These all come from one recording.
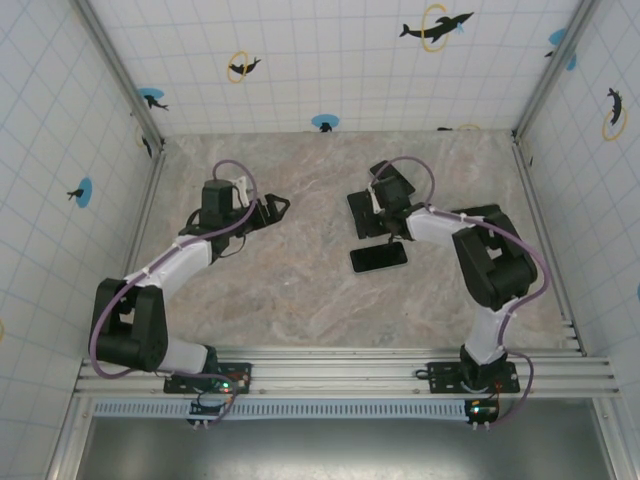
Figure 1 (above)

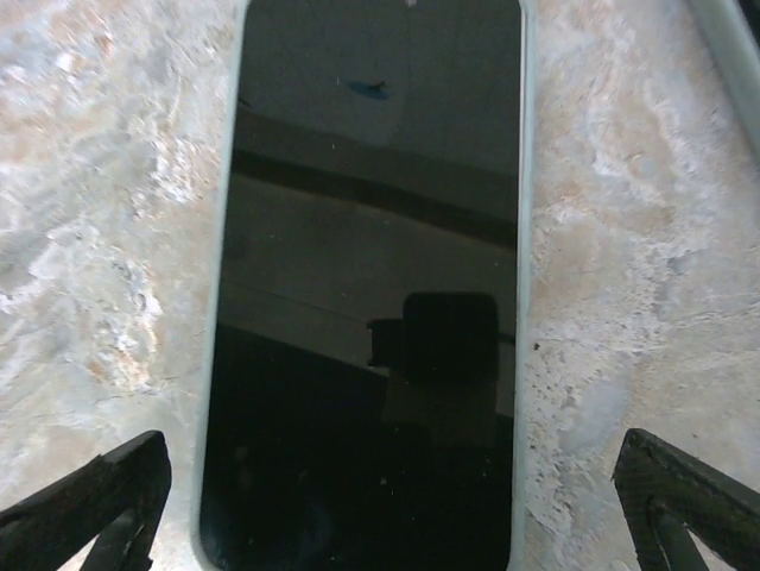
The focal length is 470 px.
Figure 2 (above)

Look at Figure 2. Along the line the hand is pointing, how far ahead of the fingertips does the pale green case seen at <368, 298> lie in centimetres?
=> 2.5 centimeters from the fingertips.
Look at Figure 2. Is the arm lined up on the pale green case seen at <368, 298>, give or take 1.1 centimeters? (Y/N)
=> N
